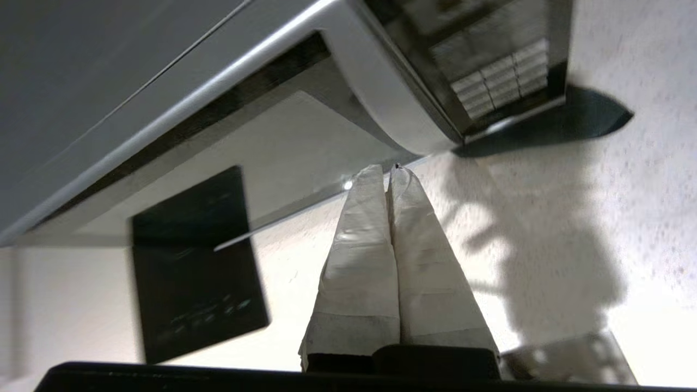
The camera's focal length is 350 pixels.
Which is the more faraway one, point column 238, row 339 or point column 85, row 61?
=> point column 238, row 339
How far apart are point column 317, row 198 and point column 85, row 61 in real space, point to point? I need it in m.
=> 0.257 m
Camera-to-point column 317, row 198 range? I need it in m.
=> 0.433 m
